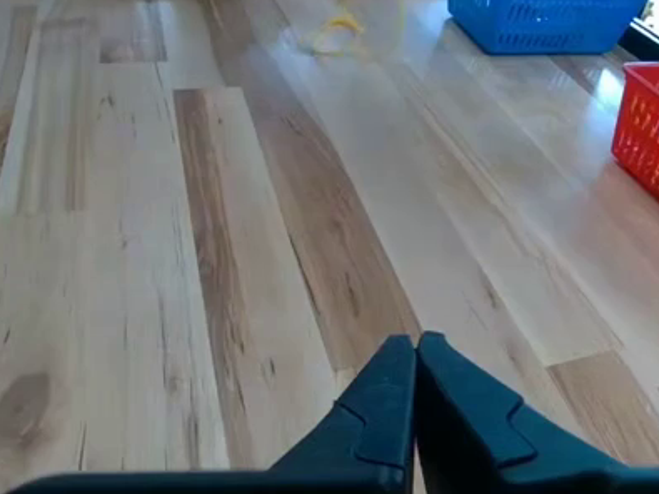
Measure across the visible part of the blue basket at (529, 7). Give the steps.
True size ~ 16.0 cm
Opposite edges: (449, 9), (641, 9)
Apparent size = 641 - 449 = 192 px
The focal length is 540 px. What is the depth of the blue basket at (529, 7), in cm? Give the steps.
Depth = focal length * true size / apparent size = 540 * 16.0 / 192 = 45.0 cm
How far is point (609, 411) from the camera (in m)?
0.22
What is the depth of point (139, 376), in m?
0.20
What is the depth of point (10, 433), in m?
0.18
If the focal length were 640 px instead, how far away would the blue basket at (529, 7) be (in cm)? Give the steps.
Depth = focal length * true size / apparent size = 640 * 16.0 / 192 = 53.3 cm
